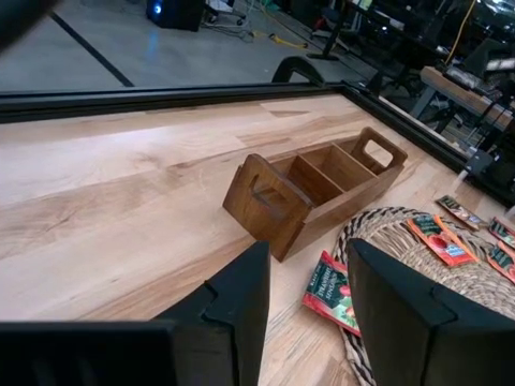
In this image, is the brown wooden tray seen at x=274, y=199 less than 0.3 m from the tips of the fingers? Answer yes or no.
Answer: Yes.
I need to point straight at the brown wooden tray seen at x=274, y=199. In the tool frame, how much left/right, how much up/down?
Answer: Left by 0.016 m, down by 0.048 m.
